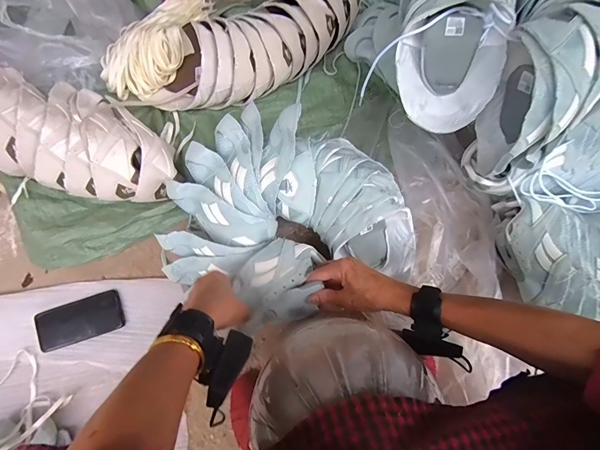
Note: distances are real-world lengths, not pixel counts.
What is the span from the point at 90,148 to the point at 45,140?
0.069 metres

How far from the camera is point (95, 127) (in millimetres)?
527

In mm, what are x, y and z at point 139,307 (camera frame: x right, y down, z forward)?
(-310, 159, 611)

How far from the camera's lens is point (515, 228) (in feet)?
1.765

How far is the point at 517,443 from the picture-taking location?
0.765ft

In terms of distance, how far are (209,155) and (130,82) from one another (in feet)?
0.954

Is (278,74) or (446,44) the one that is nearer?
(446,44)

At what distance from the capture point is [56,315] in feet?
1.969

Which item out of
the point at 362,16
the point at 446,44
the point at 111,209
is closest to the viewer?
the point at 446,44

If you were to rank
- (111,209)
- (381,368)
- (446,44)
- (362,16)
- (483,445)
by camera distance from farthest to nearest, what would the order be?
(362,16)
(111,209)
(446,44)
(381,368)
(483,445)

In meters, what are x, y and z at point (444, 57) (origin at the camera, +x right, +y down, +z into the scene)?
(0.224, -0.260, 0.489)

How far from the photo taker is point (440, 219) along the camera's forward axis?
590 millimetres

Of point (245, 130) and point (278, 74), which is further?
point (278, 74)

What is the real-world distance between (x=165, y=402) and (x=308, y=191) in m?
0.357

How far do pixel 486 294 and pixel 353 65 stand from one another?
0.547 m

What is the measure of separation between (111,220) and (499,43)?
28.67 inches

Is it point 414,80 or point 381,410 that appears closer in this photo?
point 381,410

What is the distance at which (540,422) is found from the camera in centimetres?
25.0

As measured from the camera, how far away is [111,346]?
23.34 inches

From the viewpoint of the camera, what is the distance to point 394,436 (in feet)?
0.725

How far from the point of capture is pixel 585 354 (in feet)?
0.930

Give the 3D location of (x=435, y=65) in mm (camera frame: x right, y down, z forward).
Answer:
(213, -250, 495)

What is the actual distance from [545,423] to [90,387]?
2.231 ft
